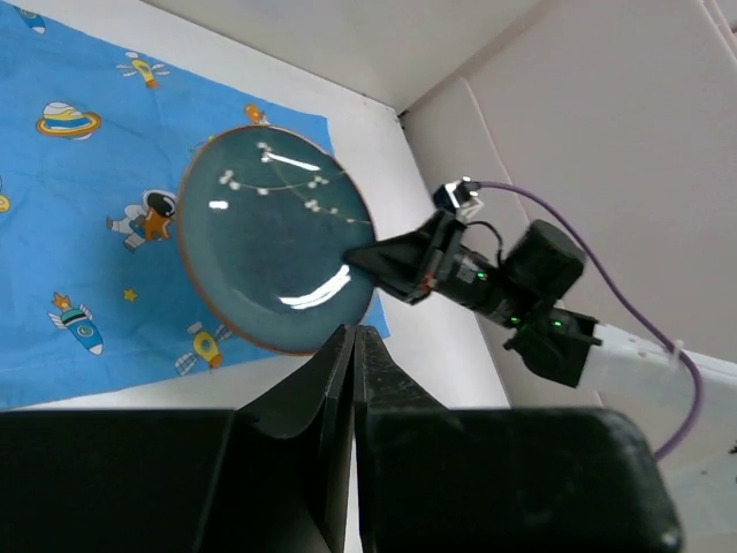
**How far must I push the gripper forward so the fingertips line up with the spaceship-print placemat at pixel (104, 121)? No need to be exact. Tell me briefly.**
Something like 31 centimeters.

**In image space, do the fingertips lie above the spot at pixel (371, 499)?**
Yes.

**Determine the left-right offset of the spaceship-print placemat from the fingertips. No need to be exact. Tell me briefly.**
Should be 25 centimeters left.

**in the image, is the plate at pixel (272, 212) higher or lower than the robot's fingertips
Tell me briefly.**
In the image, the plate at pixel (272, 212) appears higher than the robot's fingertips.

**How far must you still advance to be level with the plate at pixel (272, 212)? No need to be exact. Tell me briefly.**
About 24 centimeters, forward only.

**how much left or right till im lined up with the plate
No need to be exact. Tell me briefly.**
Just about 9 centimeters left.

